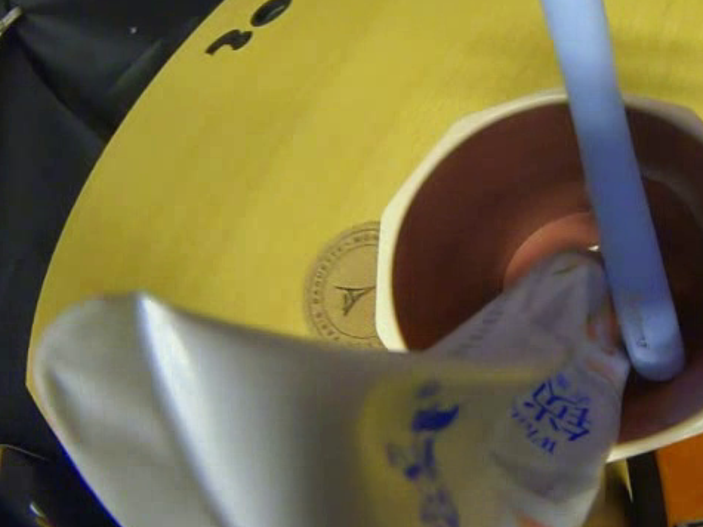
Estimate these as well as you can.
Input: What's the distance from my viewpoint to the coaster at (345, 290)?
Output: 29.4 centimetres.
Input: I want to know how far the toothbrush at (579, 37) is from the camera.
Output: The toothbrush at (579, 37) sits about 6.2 centimetres away.
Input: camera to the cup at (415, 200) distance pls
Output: Maybe 9.5 centimetres.
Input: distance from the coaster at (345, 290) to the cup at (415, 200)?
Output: Looks like 20.2 centimetres.
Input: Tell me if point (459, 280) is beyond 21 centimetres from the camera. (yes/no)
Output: No.
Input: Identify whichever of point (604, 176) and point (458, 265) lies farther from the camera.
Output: Point (458, 265) is the farther one.
